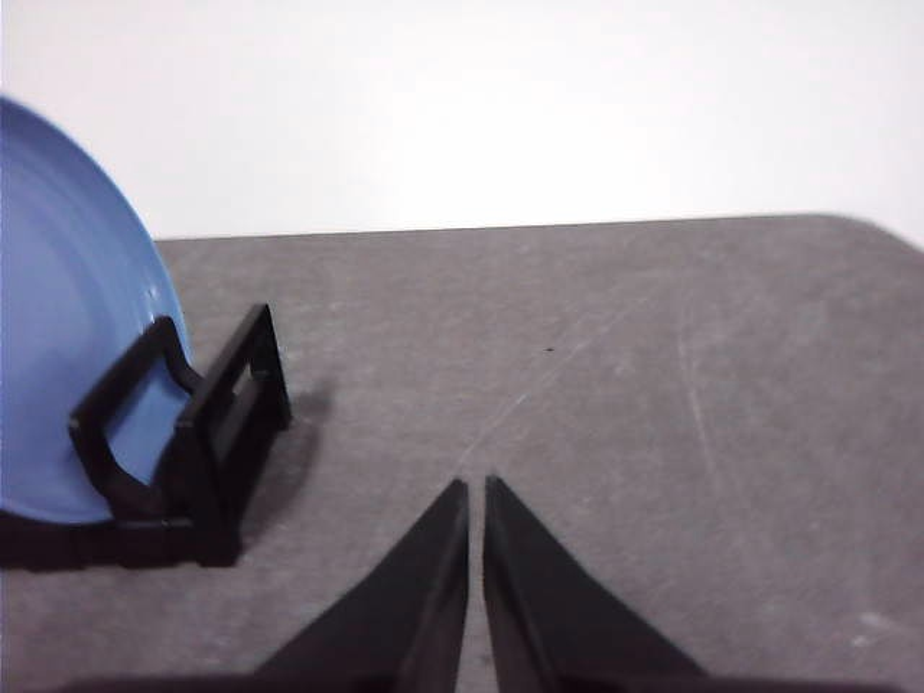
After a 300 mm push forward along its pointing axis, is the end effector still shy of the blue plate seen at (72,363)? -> No
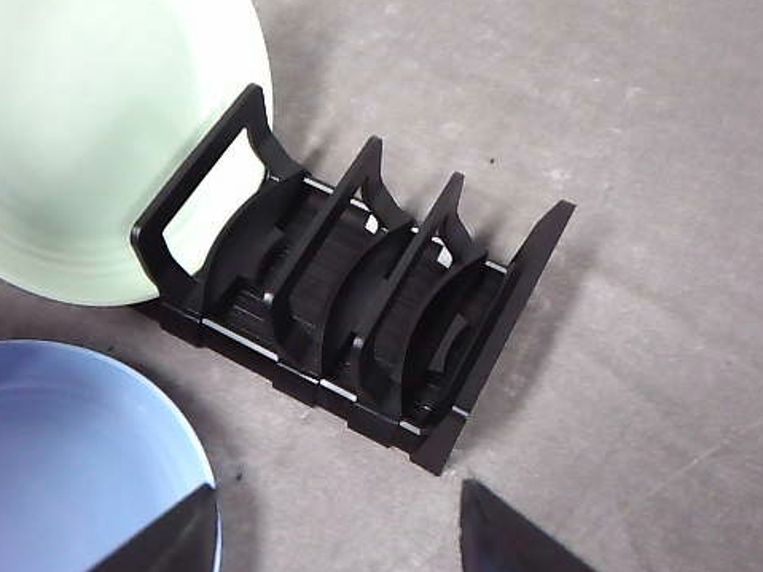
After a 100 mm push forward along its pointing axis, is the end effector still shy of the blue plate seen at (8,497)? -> Yes
